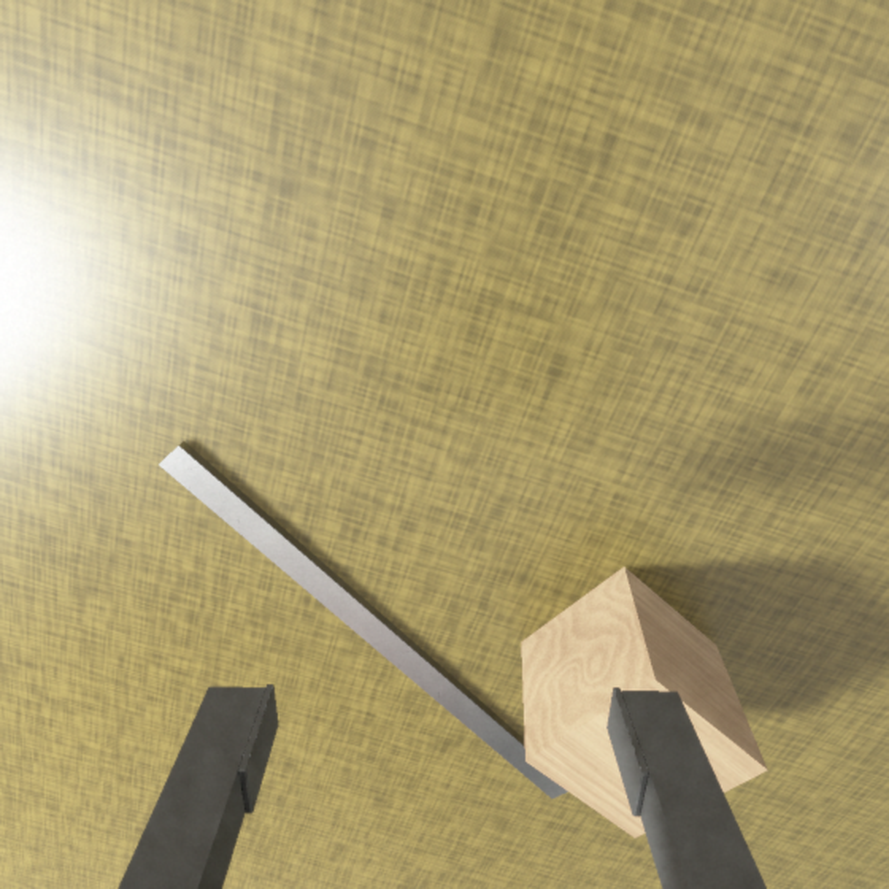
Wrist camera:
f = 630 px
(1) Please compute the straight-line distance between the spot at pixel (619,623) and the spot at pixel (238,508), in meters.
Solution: 0.11 m
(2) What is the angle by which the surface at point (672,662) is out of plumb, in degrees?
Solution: 0 degrees
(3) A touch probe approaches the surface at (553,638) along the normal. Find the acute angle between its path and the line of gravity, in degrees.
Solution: 90 degrees
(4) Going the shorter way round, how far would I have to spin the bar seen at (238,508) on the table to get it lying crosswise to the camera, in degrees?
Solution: 48 degrees
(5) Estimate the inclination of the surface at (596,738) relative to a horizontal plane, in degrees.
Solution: 0 degrees
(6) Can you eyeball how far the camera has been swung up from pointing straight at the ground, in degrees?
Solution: 27 degrees
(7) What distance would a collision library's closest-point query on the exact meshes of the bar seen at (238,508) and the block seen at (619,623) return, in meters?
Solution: 0.03 m
